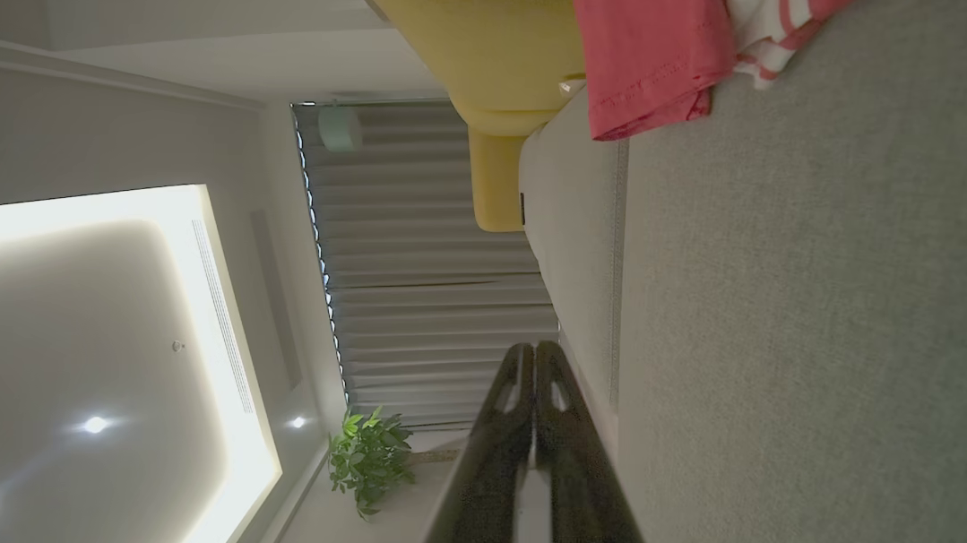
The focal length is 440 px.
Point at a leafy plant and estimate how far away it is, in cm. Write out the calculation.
Position in the image: (368, 449)
Edges: (330, 465), (408, 460)
Apparent span = √((408 - 330)² + (465 - 460)²) = 78 px
True span ≈ 60.7 cm
Depth = focal length × true span / apparent span = 440 × 60.7 / 78 = 342.4 cm
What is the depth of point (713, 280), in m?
0.22
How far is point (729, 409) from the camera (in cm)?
21.3
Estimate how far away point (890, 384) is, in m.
0.13
